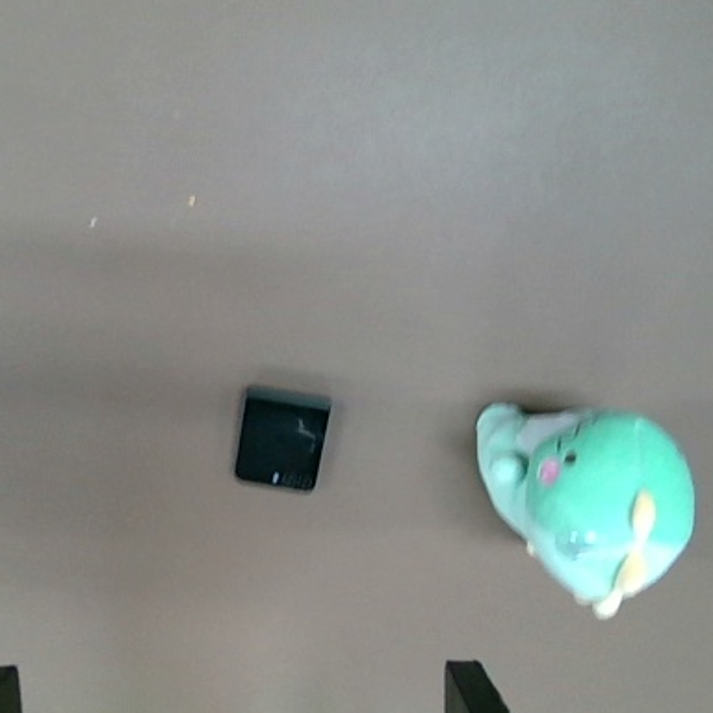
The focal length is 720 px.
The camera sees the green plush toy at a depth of 44.1 centimeters.
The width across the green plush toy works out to 11.2 centimeters.
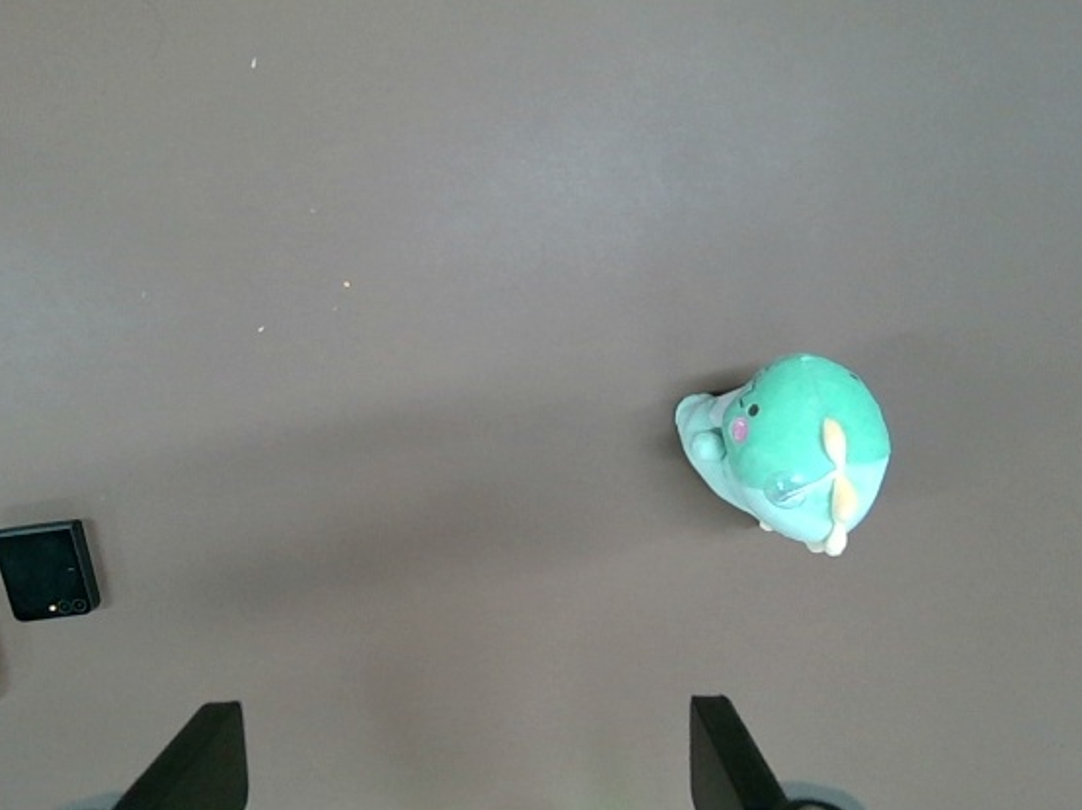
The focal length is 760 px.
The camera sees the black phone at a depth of 64.9 centimeters.
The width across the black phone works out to 7.8 centimeters.
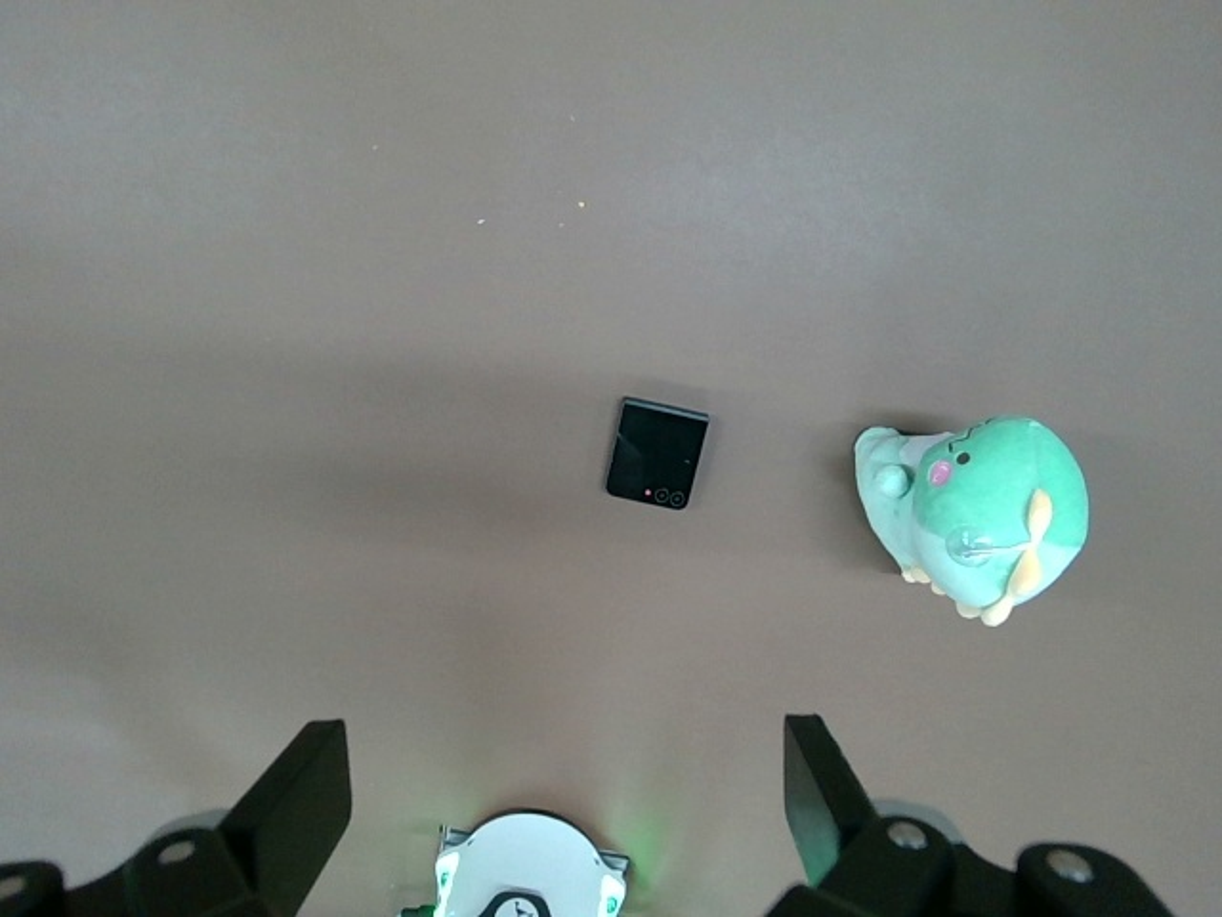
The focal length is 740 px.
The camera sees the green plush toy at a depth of 44.7 centimeters.
